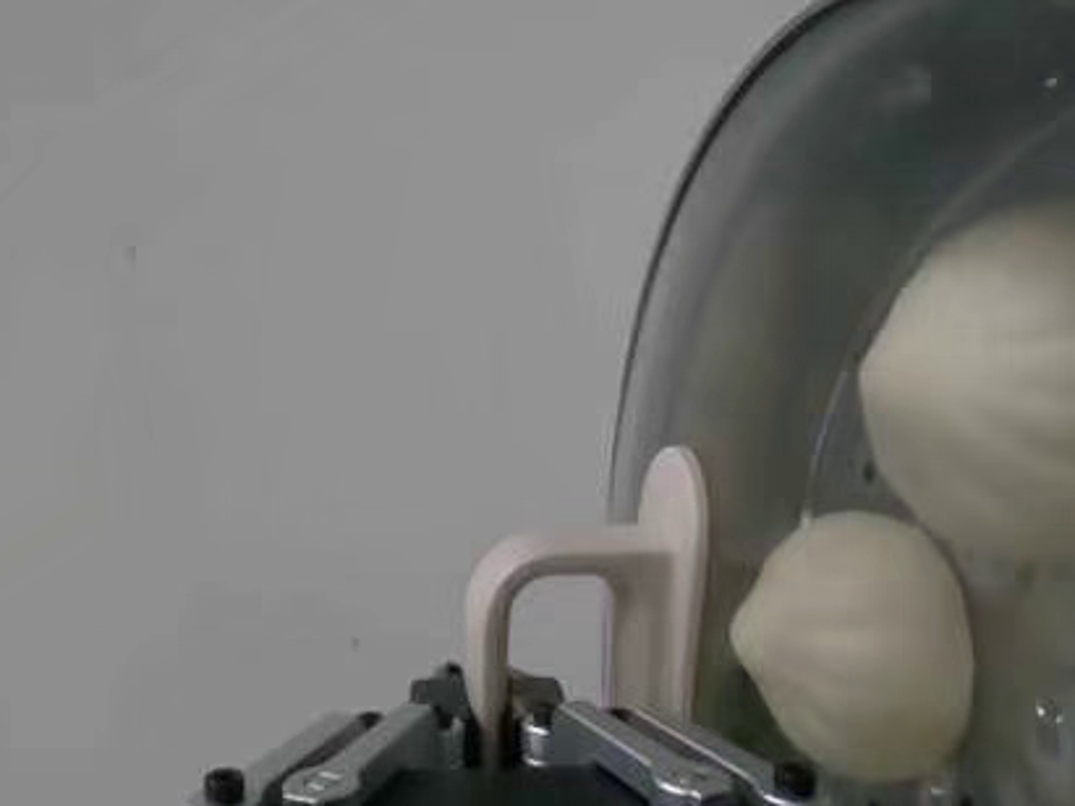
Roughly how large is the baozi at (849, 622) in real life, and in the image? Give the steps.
Real size ≈ 7.2 cm
Opposite edges: (796, 533), (936, 766)
Size in the image = √((936 - 796)² + (766 - 533)²) = 272 px
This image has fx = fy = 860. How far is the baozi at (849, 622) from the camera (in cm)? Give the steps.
Distance = focal length × real size / size in the image = 860 × 7.2 / 272 = 22.8 cm
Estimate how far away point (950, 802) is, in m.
0.231
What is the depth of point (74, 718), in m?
0.523
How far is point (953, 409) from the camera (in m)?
0.176
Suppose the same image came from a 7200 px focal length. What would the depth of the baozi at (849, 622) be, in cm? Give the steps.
Distance = focal length × real size / size in the image = 7200 × 7.2 / 272 = 190.6 cm
